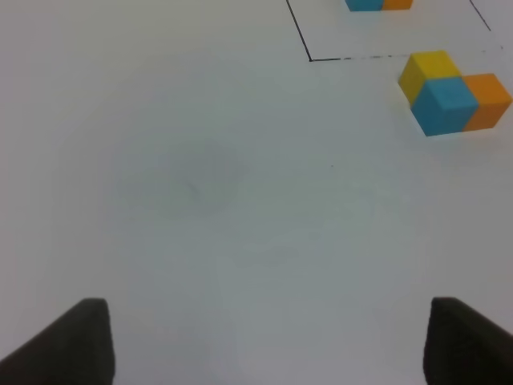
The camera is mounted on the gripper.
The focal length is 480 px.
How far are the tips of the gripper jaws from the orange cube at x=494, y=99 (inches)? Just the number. 16.4
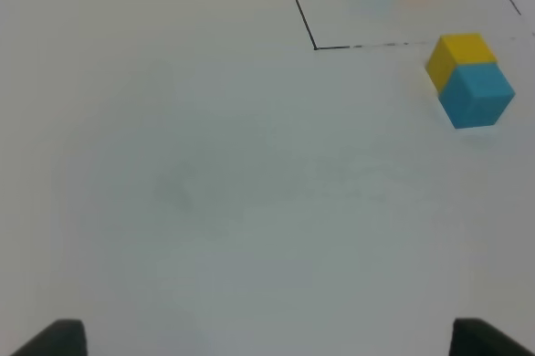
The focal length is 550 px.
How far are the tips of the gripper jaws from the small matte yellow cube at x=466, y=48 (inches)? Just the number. 17.3
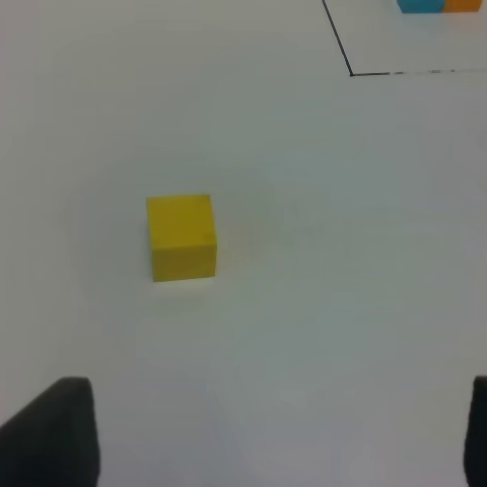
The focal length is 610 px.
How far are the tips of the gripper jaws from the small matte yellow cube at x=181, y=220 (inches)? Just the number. 10.1
